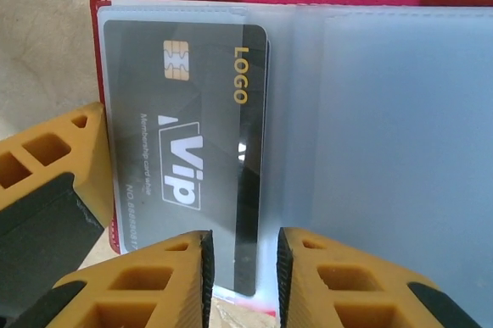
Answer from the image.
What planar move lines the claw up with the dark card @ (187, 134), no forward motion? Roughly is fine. 19mm left, 23mm up
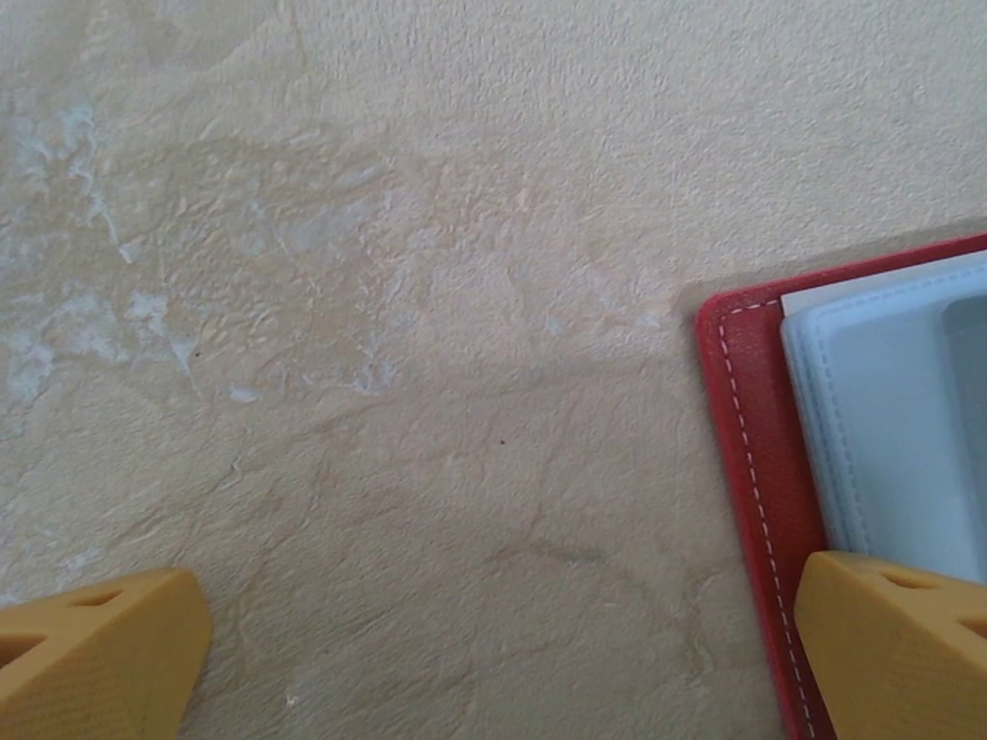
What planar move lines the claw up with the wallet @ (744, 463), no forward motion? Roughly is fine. 40mm right, 16mm up
